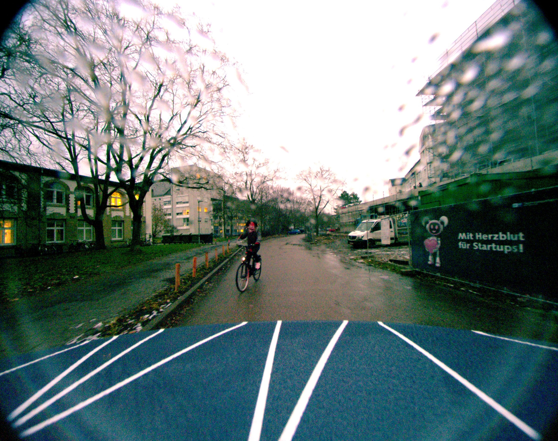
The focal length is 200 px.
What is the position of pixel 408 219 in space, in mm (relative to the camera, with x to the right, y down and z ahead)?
(4096, -117, 6277)

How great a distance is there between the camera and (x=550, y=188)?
16.2 ft

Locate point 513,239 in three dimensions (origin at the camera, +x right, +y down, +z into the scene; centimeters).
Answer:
(423, 30, 354)

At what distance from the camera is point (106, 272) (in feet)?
25.4

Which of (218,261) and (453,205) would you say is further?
(218,261)

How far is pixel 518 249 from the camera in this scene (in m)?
3.45

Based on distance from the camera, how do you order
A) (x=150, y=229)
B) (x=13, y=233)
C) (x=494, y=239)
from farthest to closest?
(x=150, y=229) > (x=13, y=233) > (x=494, y=239)

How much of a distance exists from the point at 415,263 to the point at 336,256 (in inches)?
248

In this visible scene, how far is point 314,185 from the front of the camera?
2721 cm

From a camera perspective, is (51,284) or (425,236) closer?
(425,236)

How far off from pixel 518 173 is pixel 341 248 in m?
14.0

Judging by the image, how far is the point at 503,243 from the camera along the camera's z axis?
369 centimetres

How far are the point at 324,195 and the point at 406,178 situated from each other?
66429mm

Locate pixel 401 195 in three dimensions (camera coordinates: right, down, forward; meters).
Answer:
(16.63, -3.69, 26.79)

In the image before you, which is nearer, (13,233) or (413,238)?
(413,238)

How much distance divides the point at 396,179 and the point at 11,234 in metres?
93.4

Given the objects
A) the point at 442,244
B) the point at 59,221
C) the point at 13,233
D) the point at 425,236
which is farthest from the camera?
the point at 59,221

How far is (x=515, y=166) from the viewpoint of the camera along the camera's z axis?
1480cm

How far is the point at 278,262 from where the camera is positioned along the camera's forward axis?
10.6 meters

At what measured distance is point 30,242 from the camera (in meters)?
16.8

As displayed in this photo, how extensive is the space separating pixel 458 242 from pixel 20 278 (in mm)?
13948

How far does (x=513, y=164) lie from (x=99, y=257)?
1180 inches

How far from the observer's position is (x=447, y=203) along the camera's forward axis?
6.15 m
